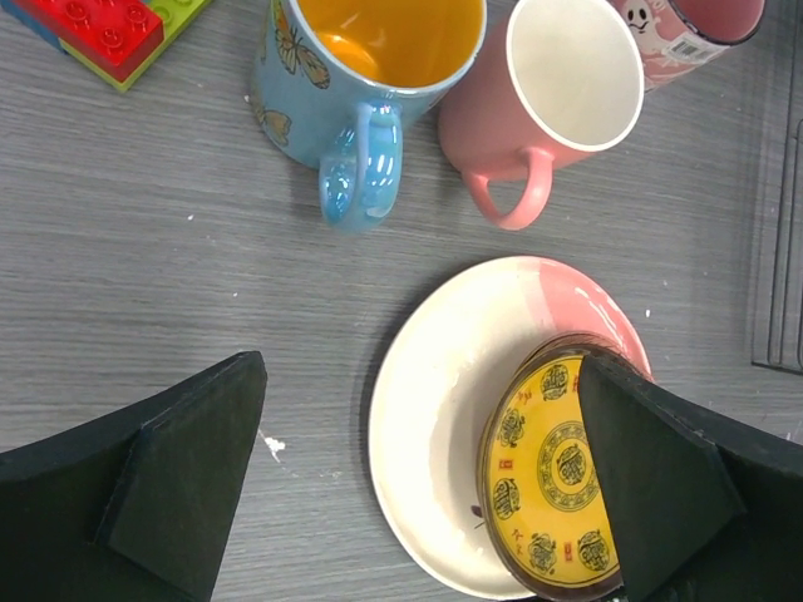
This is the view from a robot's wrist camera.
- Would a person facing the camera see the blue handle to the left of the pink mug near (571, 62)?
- no
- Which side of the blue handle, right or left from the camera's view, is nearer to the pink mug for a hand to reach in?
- right
